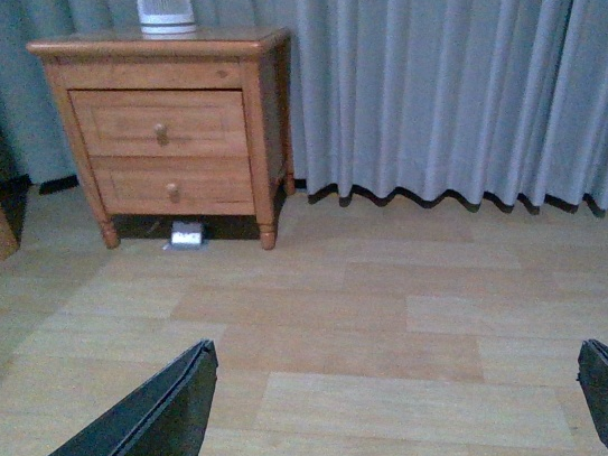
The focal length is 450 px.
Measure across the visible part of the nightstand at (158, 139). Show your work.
Actual size ≈ 52.2 cm
Opposite edges: (68, 141), (289, 138)
Size in pixels = √((289 − 68)² + (141 − 138)²) = 221 px
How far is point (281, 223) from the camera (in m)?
1.289
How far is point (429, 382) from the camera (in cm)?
80.2
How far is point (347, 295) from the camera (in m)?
1.017
